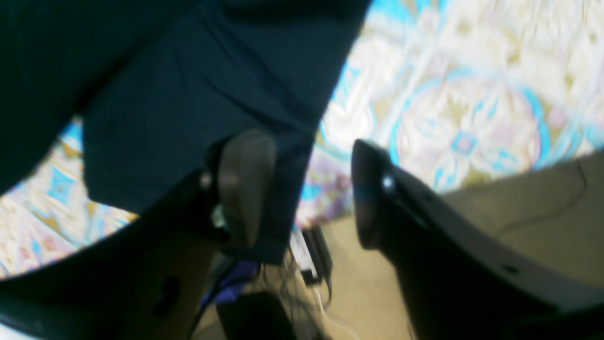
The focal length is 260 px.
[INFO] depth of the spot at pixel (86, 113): 0.206m
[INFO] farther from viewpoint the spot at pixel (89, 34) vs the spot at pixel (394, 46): The spot at pixel (89, 34)
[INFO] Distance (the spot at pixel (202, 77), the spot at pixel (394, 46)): 0.121m
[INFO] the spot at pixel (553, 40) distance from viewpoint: 0.141m
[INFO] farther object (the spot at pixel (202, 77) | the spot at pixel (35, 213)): The spot at pixel (35, 213)
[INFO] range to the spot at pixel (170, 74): 0.171m
